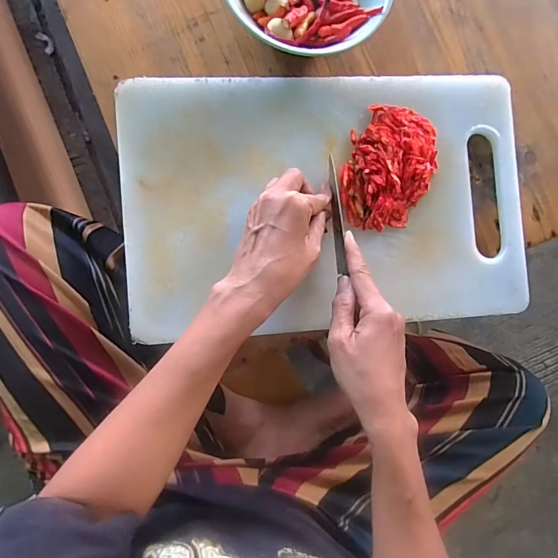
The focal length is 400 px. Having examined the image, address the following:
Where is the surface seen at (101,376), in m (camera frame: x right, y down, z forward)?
(-0.180, 0.099, 0.405)

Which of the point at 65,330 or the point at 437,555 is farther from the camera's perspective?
the point at 65,330

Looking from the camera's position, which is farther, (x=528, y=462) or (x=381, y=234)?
(x=528, y=462)

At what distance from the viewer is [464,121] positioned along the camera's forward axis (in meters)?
0.408

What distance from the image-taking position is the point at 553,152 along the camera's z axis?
43.0cm

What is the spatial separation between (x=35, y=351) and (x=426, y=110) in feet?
1.489

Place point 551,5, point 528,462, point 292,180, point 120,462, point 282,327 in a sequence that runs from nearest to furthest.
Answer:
1. point 120,462
2. point 292,180
3. point 282,327
4. point 551,5
5. point 528,462

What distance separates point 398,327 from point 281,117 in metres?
0.230

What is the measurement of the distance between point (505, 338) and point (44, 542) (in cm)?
112.4

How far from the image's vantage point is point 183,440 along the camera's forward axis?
31.5 cm

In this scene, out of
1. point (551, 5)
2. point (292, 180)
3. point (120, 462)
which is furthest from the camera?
point (551, 5)

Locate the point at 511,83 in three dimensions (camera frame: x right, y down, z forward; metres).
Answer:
(0.249, -0.209, 0.431)

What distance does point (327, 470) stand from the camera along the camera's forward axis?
0.446m

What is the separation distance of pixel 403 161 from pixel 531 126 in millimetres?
169

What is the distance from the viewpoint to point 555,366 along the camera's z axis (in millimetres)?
1080

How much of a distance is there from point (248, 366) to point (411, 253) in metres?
0.251

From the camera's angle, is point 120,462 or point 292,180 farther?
point 292,180

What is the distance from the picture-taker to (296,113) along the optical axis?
39.5cm

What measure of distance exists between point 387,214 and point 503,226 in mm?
133

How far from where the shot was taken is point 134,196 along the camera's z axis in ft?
1.219

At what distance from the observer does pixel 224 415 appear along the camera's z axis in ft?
1.582

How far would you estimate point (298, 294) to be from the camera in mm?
386

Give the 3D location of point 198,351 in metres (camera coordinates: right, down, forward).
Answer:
(-0.060, 0.055, 0.300)
